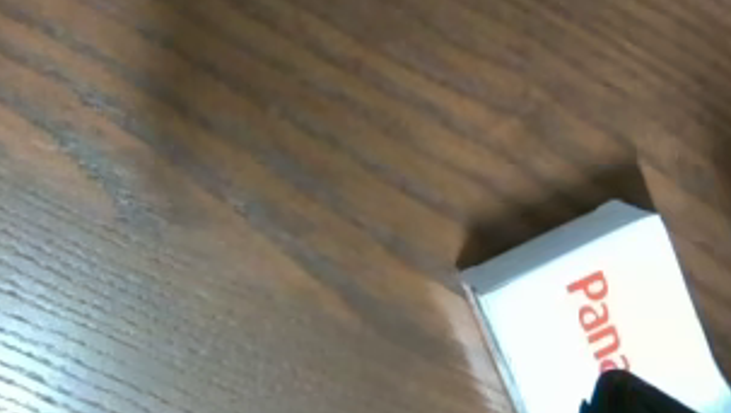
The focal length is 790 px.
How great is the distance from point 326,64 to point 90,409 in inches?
4.41

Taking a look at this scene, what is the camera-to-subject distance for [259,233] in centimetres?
21.1

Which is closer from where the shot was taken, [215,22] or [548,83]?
[215,22]

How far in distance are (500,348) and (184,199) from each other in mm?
89

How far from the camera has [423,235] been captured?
0.22m

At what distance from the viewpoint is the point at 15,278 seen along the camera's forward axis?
7.78 inches

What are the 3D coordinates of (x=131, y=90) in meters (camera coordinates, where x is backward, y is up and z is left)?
(-0.199, 0.030, 0.062)

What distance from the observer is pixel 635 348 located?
21.3cm

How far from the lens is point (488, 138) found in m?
0.22

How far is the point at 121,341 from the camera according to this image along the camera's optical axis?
0.21 metres

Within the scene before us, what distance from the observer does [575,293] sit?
0.678 feet

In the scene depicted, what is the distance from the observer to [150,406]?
21.0cm

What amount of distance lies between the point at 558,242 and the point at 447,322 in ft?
0.12

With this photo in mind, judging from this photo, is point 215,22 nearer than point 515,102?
Yes

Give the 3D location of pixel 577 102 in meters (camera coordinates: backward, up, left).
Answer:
(-0.228, 0.030, -0.059)

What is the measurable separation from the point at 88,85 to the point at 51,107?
0.01 metres

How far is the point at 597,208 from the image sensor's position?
0.764ft

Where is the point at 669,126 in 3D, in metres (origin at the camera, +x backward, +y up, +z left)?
(-0.236, 0.023, -0.086)

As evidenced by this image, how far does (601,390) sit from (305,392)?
13.2cm

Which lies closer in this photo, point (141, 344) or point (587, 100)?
point (141, 344)
